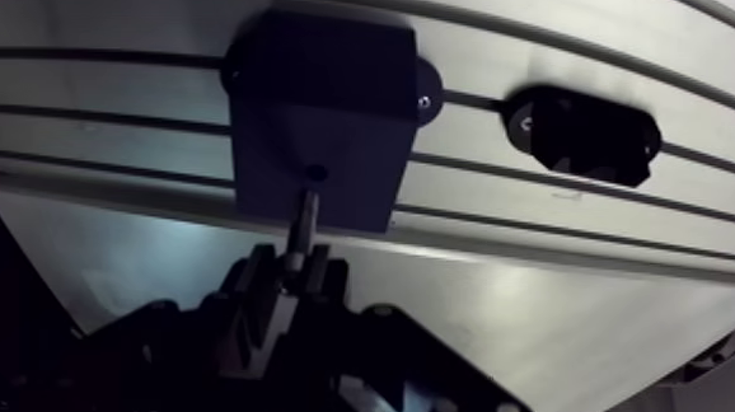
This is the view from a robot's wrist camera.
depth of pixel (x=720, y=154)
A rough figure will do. roughly 27 cm
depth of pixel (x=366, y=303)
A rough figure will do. roughly 42 cm
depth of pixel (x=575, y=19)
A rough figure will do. roughly 21 cm
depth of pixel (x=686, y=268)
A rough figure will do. roughly 38 cm
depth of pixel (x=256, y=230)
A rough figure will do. roughly 34 cm
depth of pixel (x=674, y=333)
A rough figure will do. roughly 46 cm
